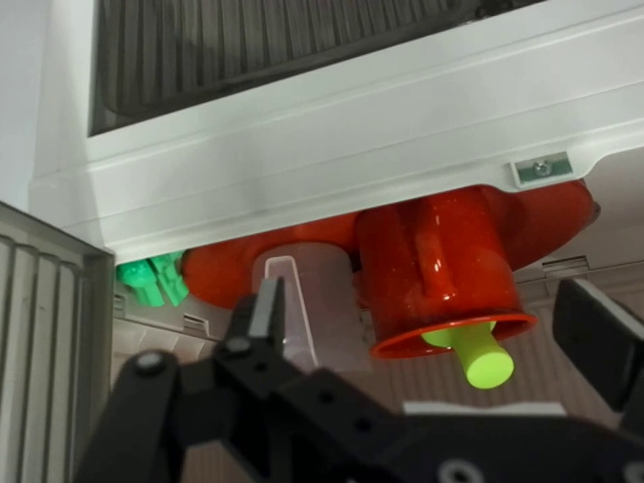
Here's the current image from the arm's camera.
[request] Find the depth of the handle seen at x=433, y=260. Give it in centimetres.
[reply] 23.9 centimetres
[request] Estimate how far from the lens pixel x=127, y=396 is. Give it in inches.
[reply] 3.7 inches
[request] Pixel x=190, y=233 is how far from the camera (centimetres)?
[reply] 21.9 centimetres
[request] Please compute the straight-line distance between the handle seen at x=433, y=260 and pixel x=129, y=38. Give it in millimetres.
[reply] 203 millimetres
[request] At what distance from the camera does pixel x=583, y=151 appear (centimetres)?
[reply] 17.9 centimetres
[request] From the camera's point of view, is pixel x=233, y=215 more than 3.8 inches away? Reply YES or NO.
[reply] YES
